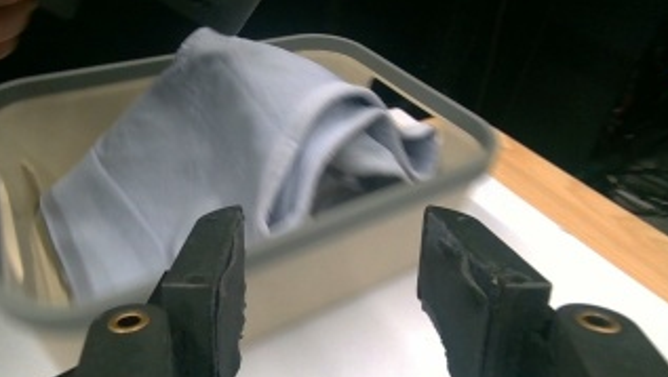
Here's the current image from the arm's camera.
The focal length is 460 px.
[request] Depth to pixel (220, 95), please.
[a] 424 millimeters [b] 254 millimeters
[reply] [b]
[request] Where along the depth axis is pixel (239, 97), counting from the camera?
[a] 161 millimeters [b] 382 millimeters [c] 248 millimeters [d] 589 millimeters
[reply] [c]
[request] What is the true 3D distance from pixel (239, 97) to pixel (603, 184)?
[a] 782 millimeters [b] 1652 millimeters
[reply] [b]
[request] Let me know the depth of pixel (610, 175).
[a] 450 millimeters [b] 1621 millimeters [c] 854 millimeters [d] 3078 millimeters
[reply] [b]
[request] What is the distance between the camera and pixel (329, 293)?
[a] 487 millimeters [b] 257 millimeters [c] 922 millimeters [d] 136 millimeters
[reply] [b]
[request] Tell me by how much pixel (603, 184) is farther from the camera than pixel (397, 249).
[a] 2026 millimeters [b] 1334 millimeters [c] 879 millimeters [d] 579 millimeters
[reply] [b]
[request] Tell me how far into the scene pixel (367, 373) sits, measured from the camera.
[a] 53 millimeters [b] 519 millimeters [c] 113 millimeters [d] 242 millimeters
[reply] [d]
